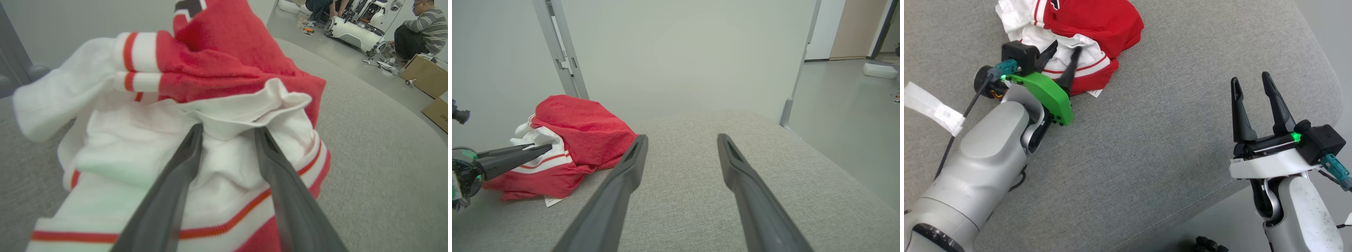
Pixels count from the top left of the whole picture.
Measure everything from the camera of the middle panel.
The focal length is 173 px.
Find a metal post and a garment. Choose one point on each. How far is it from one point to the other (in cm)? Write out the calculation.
Metal post: pixel (560, 52), depth ≈ 60.2 cm
Garment: pixel (581, 129), depth ≈ 25.7 cm
Difference in the image plane ≈ 37.9 cm
Depth difference = 60.2 - 25.7 = 34.5 cm
Distance = √(difference in the image plane² + depth difference²) = √(37.9² + 34.5²) = 51.3 cm
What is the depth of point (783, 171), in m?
0.273
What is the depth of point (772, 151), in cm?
32.0
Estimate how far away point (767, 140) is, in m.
0.350
